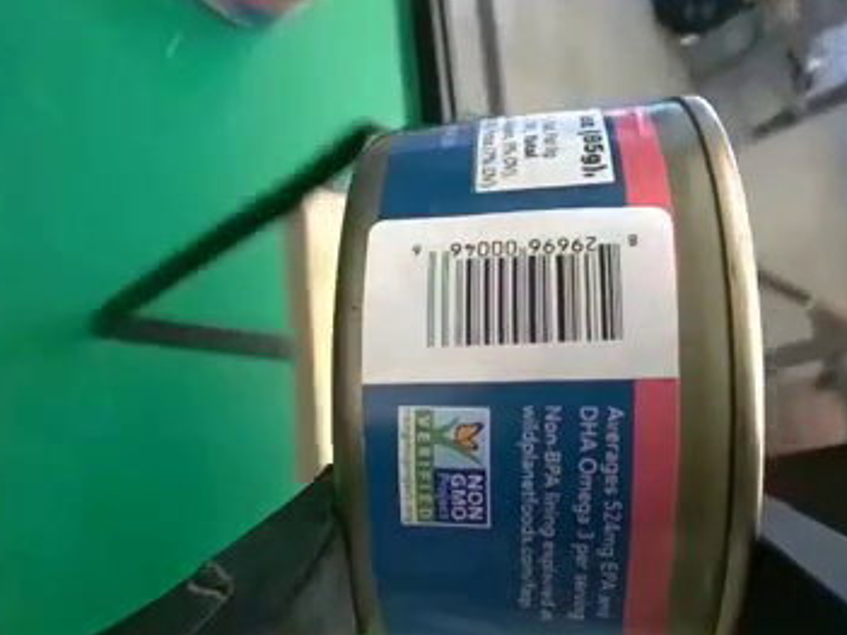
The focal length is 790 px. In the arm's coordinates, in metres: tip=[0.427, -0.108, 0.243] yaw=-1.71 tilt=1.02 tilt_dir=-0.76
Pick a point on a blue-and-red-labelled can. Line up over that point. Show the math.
Blue-and-red-labelled can: pixel (551, 348)
Where the gripper would land: (5, 627)
Gap right in the image ~ -0.024 m (as if seen from straight overhead; perspective puts the point's pixel right of the landing spot)
Gap up in the image ~ 0.008 m
Image right, in the arm's axes = (cos(yaw), sin(yaw)) = (cos(-1.71), sin(-1.71)) = (-0.139, -0.990)
Image up, in the arm's axes = (-sin(yaw), cos(yaw)) = (0.990, -0.139)
Move = gap right * image right + gap up * image up = -0.024 * (-0.139, -0.990) + 0.008 * (0.990, -0.139) = (0.011, 0.023) m
Goal = tip + move = (0.427, -0.108) + (0.011, 0.023) = (0.438, -0.085) m
Length of the move = sqrt(0.011**2 + 0.023**2) = 0.025 m
Lined up already (within 0.02 m)? 0.025 >= 0.02, so no
